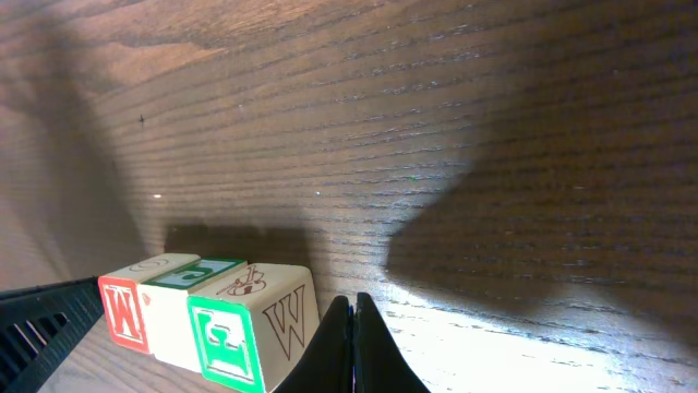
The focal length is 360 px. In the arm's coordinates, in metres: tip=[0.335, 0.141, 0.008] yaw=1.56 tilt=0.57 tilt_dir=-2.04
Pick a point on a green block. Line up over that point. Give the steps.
Green block: at (221, 320)
Where the gripper would land: (376, 296)
Gap right in the picture ≈ -0.037 m
Gap up in the picture ≈ -0.005 m
Picture right, in the arm's axes = (cos(yaw), sin(yaw)) = (cos(1.56), sin(1.56)) = (0.011, 1.000)
Picture up, in the arm's axes = (-sin(yaw), cos(yaw)) = (-1.000, 0.011)
Move = gap right × picture right + gap up × picture up = -0.037 × (0.011, 1.000) + (-0.005) × (-1.000, 0.011) = (0.005, -0.037) m
Target = tip + move = (0.335, 0.141) + (0.005, -0.037) = (0.340, 0.104) m
Distance to move = √(0.005² + (-0.037)²) = 0.037 m
Lined up to begin with (within 0.02 m)? 0.037 ≥ 0.02, so no
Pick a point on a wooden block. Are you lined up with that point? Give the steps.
Wooden block: at (120, 283)
Where the gripper would land: (376, 296)
Gap right in the picture ≈ -0.094 m
Gap up in the picture ≈ -0.007 m (measured parallel to the ground, though from here the point appears above the landing spot)
Picture right, in the arm's axes = (cos(yaw), sin(yaw)) = (cos(1.56), sin(1.56)) = (0.011, 1.000)
Picture up, in the arm's axes = (-sin(yaw), cos(yaw)) = (-1.000, 0.011)
Move = gap right × picture right + gap up × picture up = -0.094 × (0.011, 1.000) + (-0.007) × (-1.000, 0.011) = (0.006, -0.094) m
Target = tip + move = (0.335, 0.141) + (0.006, -0.094) = (0.341, 0.047) m
Distance to move = √(0.006² + (-0.094)²) = 0.094 m
Lined up (within 0.02 m)? 0.094 ≥ 0.02, so no
